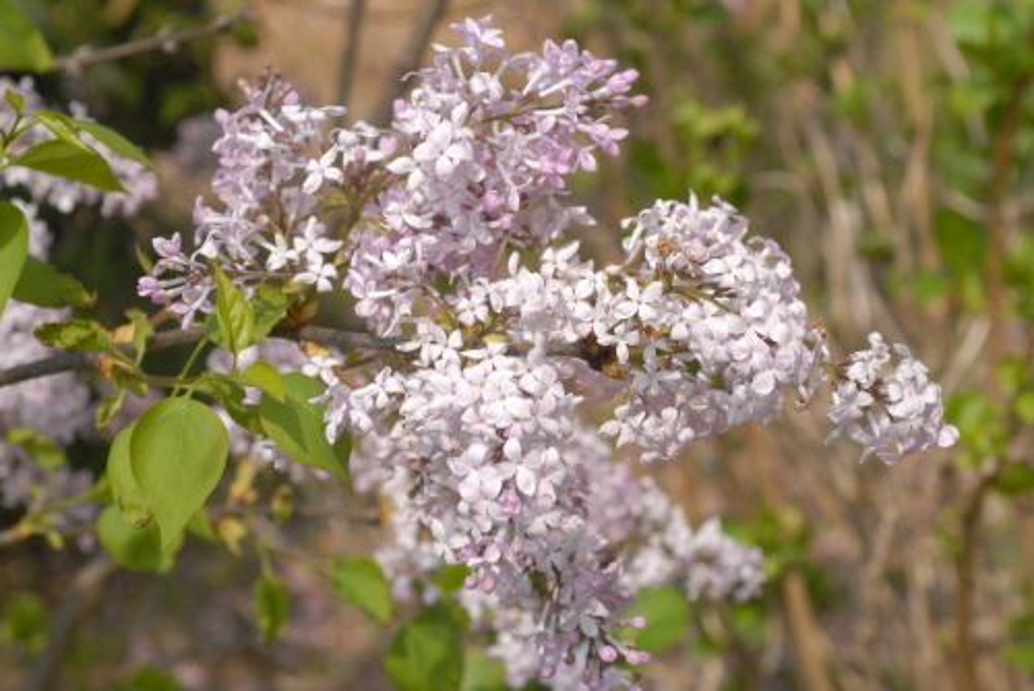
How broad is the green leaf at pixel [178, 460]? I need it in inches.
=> 1.1 in wide.
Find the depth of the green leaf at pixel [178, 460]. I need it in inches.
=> Its depth is about 18.4 in.
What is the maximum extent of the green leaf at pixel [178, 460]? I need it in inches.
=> It's about 1.8 in long.
